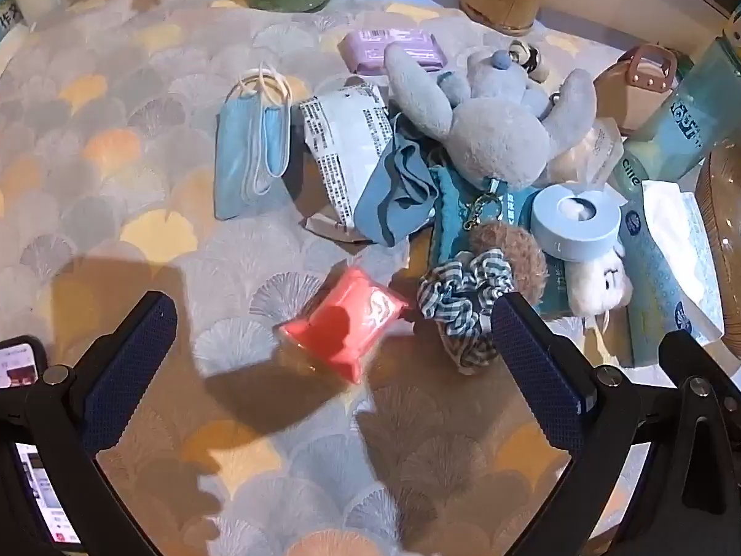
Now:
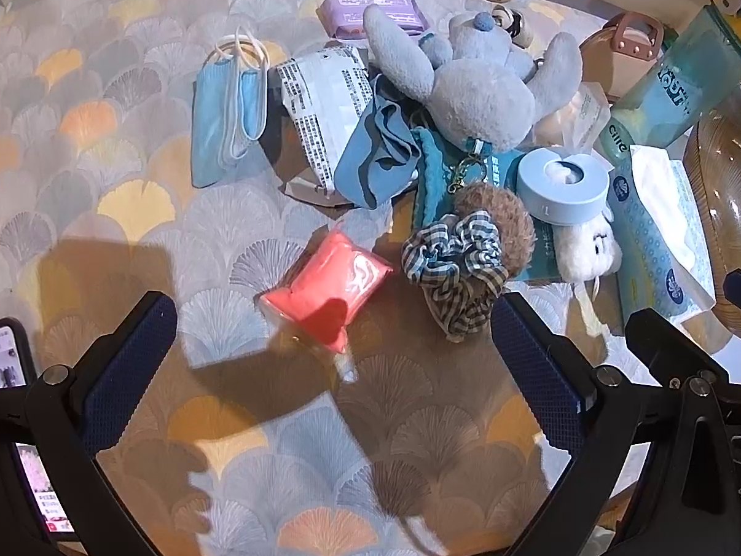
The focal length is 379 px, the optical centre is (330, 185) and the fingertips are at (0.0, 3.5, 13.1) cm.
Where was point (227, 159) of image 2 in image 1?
[250, 194]
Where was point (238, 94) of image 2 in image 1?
[262, 130]
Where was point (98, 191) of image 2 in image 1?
[121, 218]
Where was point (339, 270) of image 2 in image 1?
[357, 304]
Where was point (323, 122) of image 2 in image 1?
[344, 161]
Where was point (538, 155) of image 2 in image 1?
[552, 192]
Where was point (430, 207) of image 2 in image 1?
[446, 244]
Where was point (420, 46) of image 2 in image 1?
[439, 84]
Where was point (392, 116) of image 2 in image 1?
[411, 156]
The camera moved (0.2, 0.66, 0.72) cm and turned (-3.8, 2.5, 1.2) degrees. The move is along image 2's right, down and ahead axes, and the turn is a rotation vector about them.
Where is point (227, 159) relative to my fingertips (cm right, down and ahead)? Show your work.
In image 1: (250, 194)
Lens distortion: small
Without the rotation = (250, 194) rotated by (3.8, -2.5, -1.2) degrees = (232, 171)
Disparity in y = 171 - 159 = 12 px
Pixels from centre = 171 - 185 = -14 px
Depth = (focal length * move down - pixels from centre * move ahead) / disparity = (379 * 0.66 - (-14) * 0.72) / 12 = (250.14 - (-10.08)) / 12 = 260.22 / 12 = 21.7 cm
Right of the camera: about -6.1 cm
Down from the camera: about -1.6 cm
Offset = (right, down, depth) - fingertips = (-6.1, -1.6, 21.7) - (0.0, 3.5, 13.1) = (-6.1, -5.1, 8.6) cm
Would the fingertips close on that exact spot? no
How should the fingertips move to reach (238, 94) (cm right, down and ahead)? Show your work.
In image 1: (262, 130)
Lens distortion: too large to triangulate
Depth by eye: about 22.1 cm
Right of the camera: about -5.6 cm
Down from the camera: about -5.6 cm
Offset = (right, down, depth) - fingertips = (-5.6, -5.6, 22.1) - (0.0, 3.5, 13.1) = (-5.6, -9.1, 9.0) cm
Would the fingertips close on that exact spot? no
